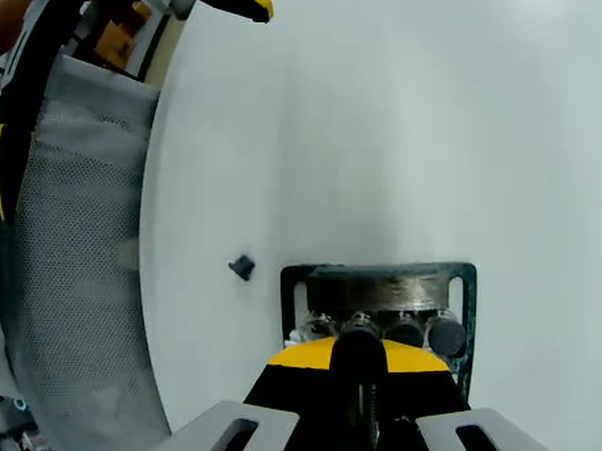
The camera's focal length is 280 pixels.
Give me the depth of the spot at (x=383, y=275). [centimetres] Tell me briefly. I'd say 14.5 centimeters.
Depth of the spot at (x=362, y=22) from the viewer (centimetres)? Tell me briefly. 20.4 centimeters.
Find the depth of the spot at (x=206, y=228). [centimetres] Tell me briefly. The camera is 22.6 centimeters from the spot at (x=206, y=228).
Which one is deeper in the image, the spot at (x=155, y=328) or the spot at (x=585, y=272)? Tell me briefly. Looks like the spot at (x=155, y=328).
